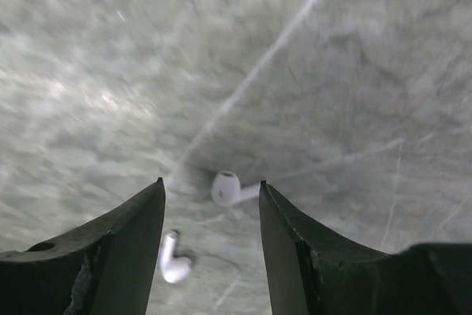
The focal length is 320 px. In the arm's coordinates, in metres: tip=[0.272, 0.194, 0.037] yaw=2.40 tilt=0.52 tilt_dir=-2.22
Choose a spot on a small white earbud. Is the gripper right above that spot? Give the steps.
Small white earbud: pixel (227, 191)
Where the gripper would land: (214, 168)
Offset right in the picture ≈ 0.007 m
Offset up in the picture ≈ -0.014 m
Picture right, in the arm's axes = (cos(yaw), sin(yaw)) = (cos(2.40), sin(2.40)) = (-0.737, 0.675)
Picture up, in the arm's axes = (-sin(yaw), cos(yaw)) = (-0.675, -0.737)
Move = offset right × picture right + offset up × picture up = 0.007 × (-0.737, 0.675) + (-0.014) × (-0.675, -0.737) = (0.004, 0.015) m
Goal = tip + move = (0.272, 0.194) + (0.004, 0.015) = (0.276, 0.209) m
Distance to move = √(0.004² + 0.015²) = 0.016 m
Lined up (within 0.02 m)? 0.016 < 0.02, so yes
